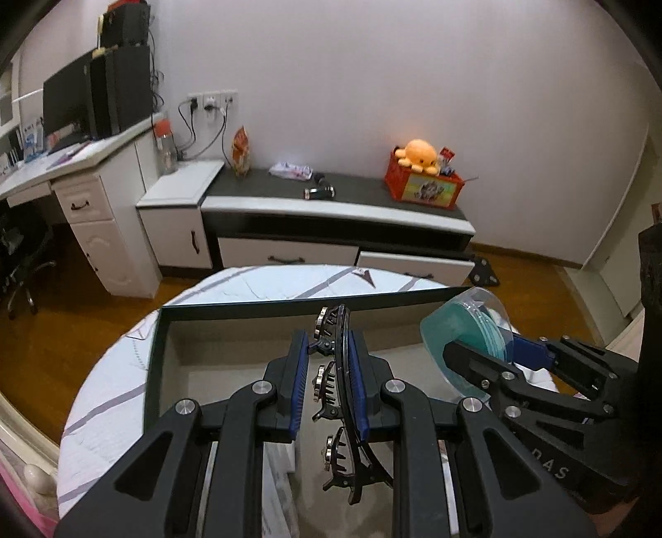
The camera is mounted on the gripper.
Of the pair the spot at (406, 256) and the spot at (356, 393), the one farther out is the spot at (406, 256).
By my estimate, the spot at (271, 189) is 98.8 cm from the camera.
Looking through the camera, the spot at (134, 154) is about 71.6 cm away.
Measured from the camera, the spot at (197, 142) is 99.1 cm away.
The depth of the spot at (418, 237) is 103.1 cm.
Looking through the camera, the spot at (426, 189) is about 102.5 cm away.
